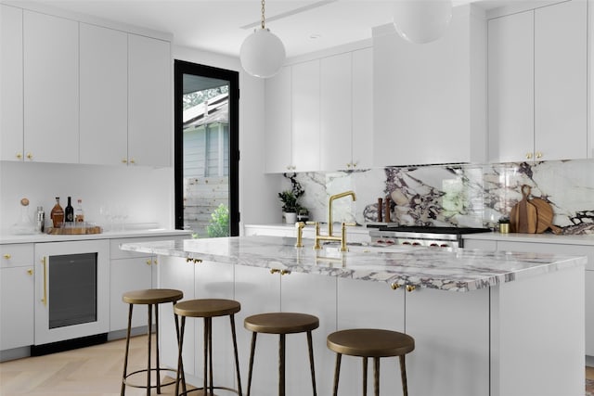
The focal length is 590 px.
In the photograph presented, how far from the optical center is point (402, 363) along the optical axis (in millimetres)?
2291

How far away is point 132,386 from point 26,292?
150 cm

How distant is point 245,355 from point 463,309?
1.41 meters

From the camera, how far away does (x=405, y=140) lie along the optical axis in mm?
5191

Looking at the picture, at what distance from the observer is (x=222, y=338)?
3.44 meters

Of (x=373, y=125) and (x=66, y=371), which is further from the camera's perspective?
(x=373, y=125)

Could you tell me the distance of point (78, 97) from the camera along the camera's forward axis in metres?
4.84

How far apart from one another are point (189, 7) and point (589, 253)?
3522 millimetres

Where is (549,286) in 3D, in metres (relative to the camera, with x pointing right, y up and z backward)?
(1.12, -0.39, -2.60)

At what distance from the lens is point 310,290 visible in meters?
2.98

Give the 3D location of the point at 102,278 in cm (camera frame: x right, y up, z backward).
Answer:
(-157, -65, -473)

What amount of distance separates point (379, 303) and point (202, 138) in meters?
3.81

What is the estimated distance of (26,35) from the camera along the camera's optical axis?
179 inches

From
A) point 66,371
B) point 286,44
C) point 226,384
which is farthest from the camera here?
point 286,44

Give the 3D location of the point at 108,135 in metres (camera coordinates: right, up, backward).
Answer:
(-1.62, 0.53, -5.02)

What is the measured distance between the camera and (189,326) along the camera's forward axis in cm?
366

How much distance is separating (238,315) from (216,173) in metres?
3.02

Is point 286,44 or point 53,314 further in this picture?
point 286,44

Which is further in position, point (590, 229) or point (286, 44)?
point (286, 44)

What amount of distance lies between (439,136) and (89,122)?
9.66 ft

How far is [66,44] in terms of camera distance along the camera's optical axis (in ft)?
15.6

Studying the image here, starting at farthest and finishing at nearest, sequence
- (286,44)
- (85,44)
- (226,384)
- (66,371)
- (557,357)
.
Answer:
(286,44) → (85,44) → (66,371) → (226,384) → (557,357)

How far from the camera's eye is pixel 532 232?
482cm
